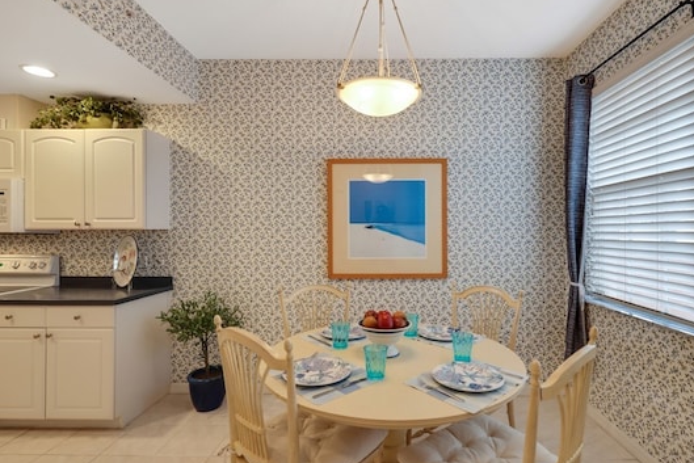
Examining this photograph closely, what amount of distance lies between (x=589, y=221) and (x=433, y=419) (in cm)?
214

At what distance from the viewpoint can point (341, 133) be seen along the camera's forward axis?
2.91m

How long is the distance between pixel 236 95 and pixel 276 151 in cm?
57

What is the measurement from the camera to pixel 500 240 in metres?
2.78

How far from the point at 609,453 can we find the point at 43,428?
368 centimetres

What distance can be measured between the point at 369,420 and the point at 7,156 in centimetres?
339

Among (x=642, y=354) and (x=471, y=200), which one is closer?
(x=642, y=354)

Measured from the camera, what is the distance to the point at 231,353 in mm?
1332

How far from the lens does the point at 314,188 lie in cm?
294

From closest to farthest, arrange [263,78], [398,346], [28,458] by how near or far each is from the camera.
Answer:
[398,346] → [28,458] → [263,78]

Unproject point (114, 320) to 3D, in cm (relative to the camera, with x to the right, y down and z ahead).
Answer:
(-153, 60, 246)

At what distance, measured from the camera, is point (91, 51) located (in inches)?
87.4

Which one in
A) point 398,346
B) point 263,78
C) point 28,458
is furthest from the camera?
point 263,78

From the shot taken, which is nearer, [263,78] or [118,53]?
[118,53]

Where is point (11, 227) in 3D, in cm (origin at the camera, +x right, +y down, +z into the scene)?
(-248, -3, 282)

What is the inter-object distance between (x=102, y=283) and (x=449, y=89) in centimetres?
329

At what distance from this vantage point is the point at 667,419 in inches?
68.1

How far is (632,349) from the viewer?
199cm

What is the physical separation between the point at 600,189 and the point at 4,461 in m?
4.13

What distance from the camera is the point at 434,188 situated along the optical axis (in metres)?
2.81

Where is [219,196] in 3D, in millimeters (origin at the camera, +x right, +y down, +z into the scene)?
(-1042, -294, 3010)

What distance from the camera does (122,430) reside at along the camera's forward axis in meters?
2.48

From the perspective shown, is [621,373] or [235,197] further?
[235,197]
